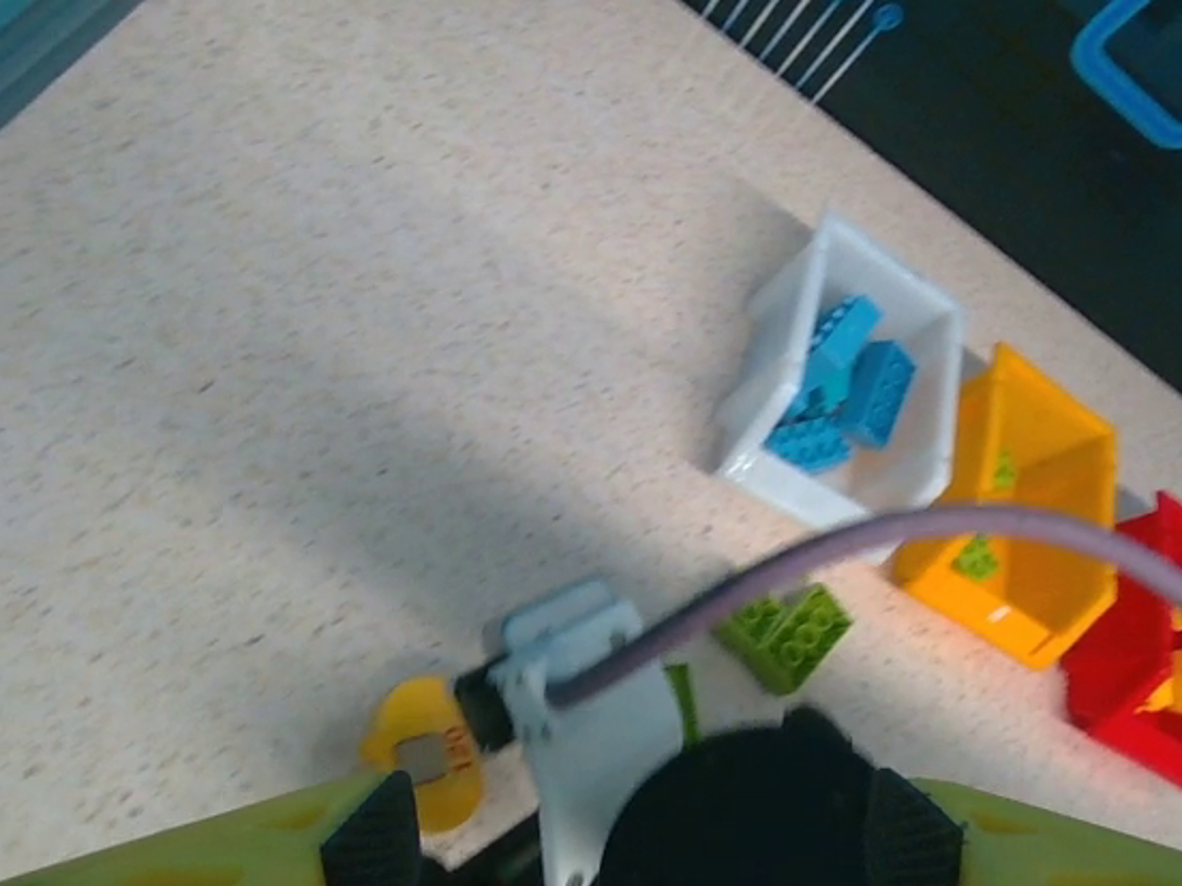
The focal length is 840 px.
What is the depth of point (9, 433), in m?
0.334
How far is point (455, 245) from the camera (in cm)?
46.6
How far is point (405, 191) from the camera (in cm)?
46.3
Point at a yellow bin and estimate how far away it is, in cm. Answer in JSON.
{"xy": [1031, 448], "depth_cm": 60.8}
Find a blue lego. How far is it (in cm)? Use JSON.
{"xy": [883, 373], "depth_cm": 52.3}
